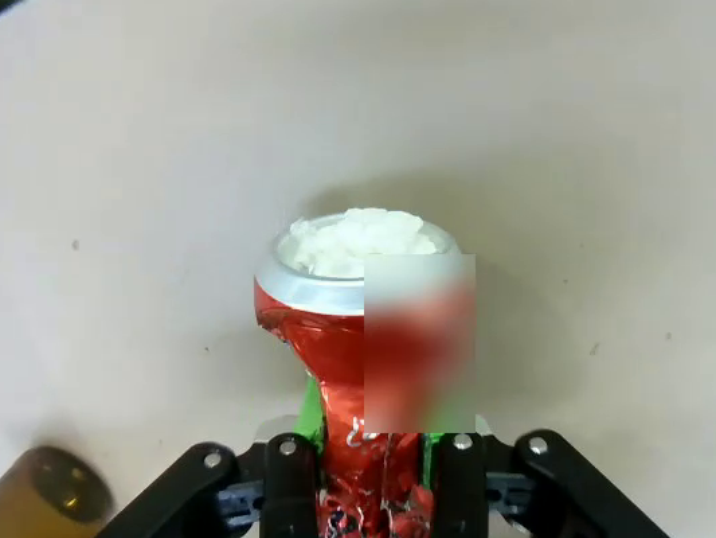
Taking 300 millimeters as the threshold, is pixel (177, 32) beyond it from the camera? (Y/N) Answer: N
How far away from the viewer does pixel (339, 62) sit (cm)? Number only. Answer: 14.3
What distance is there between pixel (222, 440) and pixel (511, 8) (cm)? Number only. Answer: 19.1
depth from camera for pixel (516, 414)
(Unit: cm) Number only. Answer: 17.6
